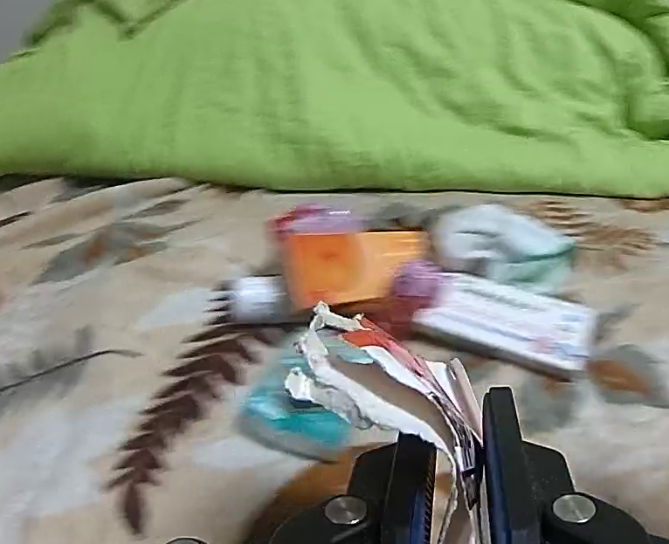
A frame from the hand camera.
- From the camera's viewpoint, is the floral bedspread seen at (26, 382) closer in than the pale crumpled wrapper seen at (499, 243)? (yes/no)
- yes
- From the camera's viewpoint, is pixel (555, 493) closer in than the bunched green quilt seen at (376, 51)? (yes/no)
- yes
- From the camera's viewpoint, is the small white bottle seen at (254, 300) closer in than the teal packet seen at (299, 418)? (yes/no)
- no
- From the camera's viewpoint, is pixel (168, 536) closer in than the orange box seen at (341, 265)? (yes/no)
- yes
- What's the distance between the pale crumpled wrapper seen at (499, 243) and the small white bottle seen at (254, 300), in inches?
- 6.6 inches
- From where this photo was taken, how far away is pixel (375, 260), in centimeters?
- 34.4 centimeters
